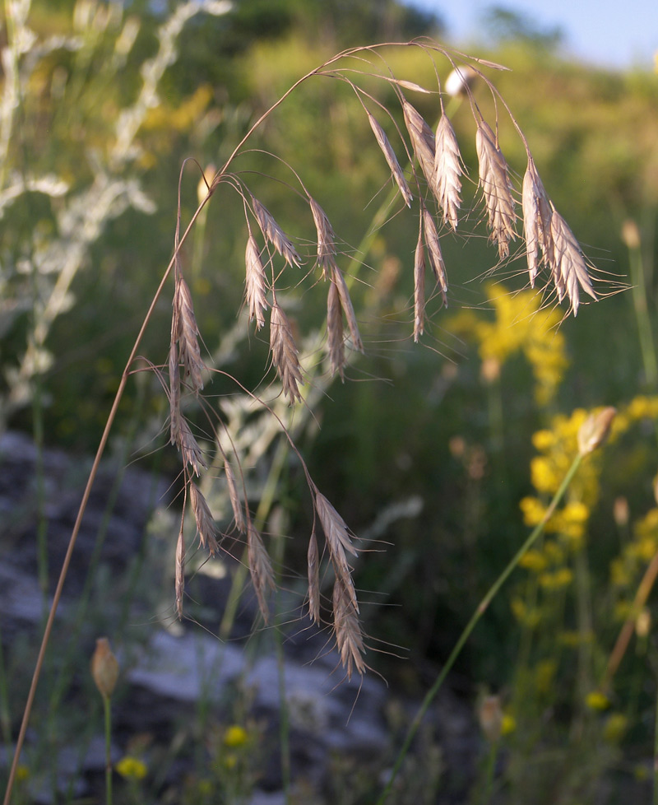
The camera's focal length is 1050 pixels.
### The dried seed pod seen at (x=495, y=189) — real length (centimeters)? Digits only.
2.4

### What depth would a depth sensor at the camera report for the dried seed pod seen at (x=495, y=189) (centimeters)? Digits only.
18.5

